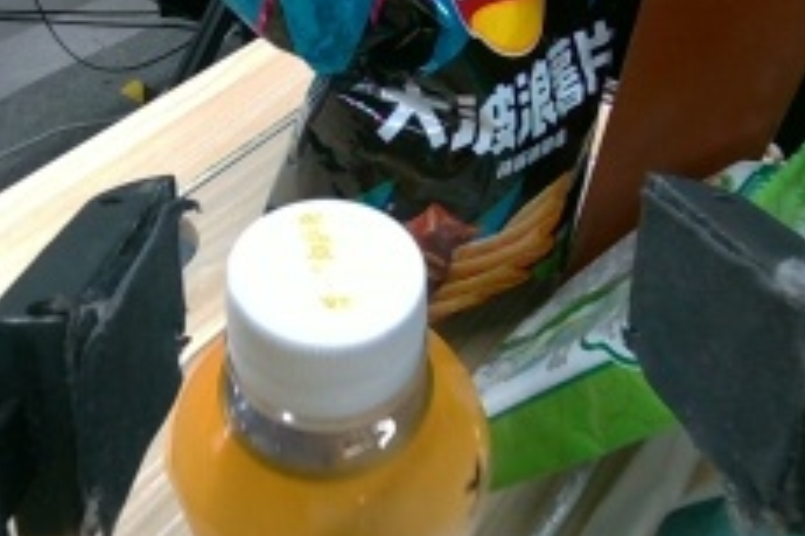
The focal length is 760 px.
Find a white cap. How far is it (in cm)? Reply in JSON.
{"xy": [327, 271], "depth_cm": 11.0}
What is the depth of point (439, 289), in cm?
26.6
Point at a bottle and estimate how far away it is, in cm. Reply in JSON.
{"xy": [327, 460], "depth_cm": 11.6}
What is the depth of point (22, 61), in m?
1.65
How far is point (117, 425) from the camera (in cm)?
7.8
